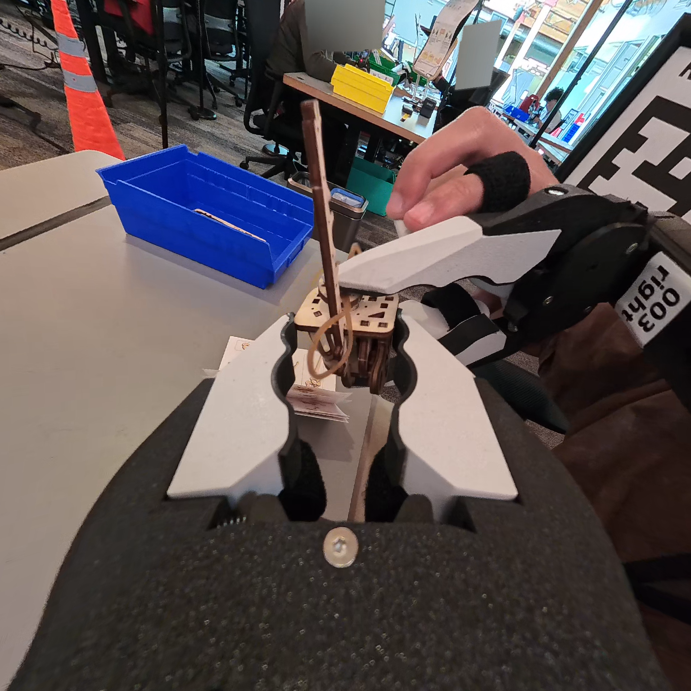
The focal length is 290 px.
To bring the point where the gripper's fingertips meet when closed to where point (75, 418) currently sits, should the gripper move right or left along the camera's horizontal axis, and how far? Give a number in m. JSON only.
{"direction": "left", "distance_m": 0.288}

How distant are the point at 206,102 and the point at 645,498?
4.139 metres

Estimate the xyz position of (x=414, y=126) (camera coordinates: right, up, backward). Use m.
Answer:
(0.354, 1.127, -1.489)

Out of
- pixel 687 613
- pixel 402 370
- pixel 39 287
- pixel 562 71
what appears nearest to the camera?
pixel 402 370

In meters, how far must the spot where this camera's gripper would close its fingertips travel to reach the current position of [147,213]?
0.488

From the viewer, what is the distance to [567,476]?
6.5 cm

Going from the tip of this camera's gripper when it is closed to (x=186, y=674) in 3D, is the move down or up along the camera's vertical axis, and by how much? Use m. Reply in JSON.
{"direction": "down", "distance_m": 0.057}

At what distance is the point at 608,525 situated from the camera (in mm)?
271

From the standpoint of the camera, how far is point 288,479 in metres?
0.074

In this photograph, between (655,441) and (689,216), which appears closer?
(655,441)

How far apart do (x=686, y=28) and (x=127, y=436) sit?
2.687 ft

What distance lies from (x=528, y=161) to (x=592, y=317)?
0.254m

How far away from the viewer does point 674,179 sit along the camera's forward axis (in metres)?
0.369

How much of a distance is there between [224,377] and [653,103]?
63.3cm

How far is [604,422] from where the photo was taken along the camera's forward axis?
30.0 centimetres

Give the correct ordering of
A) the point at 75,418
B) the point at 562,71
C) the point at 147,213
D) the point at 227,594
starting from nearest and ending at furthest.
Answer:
the point at 227,594 → the point at 75,418 → the point at 147,213 → the point at 562,71

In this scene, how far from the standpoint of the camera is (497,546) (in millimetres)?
53

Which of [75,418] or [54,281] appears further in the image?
[54,281]

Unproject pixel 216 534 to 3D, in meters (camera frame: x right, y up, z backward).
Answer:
(-0.023, -0.033, -0.051)

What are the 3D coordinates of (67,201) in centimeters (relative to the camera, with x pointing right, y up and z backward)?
(-50.1, 25.9, -52.2)

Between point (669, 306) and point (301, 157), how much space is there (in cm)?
243.1

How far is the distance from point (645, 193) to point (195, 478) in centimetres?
60.1

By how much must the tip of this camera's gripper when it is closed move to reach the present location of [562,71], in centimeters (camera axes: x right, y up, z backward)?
(333.7, 420.3, -430.9)

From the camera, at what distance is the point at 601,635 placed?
43 mm

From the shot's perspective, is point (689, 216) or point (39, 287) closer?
point (689, 216)

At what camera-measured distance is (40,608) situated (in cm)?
22.2

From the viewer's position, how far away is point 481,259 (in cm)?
12.2
